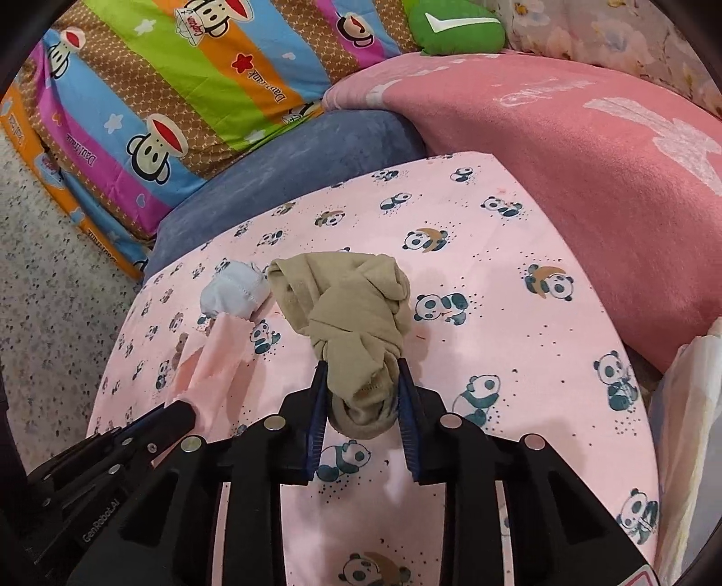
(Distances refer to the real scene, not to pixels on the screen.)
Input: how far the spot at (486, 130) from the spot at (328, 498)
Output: 43.8 centimetres
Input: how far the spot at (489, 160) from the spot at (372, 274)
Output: 24.6 centimetres
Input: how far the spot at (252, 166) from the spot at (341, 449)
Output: 73.0 centimetres
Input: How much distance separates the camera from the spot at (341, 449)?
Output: 13.9 centimetres
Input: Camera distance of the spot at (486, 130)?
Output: 30.9 centimetres
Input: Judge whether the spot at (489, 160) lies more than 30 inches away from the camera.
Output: no
